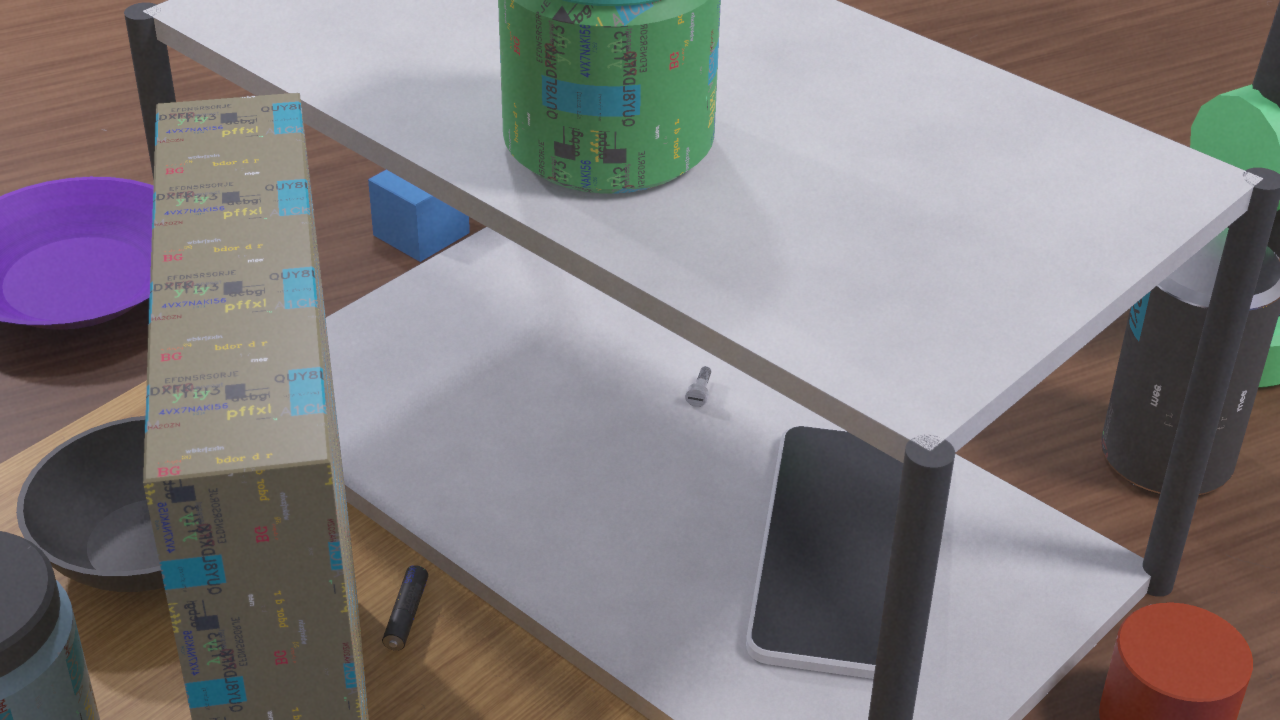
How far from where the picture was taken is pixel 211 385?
549 mm

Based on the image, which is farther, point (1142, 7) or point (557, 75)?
point (1142, 7)

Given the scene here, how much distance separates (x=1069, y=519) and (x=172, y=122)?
45.9cm

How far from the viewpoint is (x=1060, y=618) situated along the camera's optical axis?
0.831 meters

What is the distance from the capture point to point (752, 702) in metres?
0.790

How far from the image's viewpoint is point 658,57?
0.670 m

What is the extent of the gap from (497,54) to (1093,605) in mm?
361

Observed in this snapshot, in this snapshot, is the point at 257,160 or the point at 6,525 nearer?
the point at 257,160

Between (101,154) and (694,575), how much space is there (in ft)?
1.678

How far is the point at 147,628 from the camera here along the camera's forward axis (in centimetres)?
83.3

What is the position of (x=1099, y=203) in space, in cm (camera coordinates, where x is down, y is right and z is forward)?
(-6.0, 17.5, 70.9)

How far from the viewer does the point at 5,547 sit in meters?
0.667

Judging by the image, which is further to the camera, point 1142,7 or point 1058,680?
point 1142,7

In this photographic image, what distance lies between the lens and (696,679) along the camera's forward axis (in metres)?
0.800

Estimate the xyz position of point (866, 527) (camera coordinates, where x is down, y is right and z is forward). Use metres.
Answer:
(0.078, 0.105, 0.863)

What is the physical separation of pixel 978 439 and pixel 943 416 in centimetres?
34.3

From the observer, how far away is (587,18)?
0.659 m
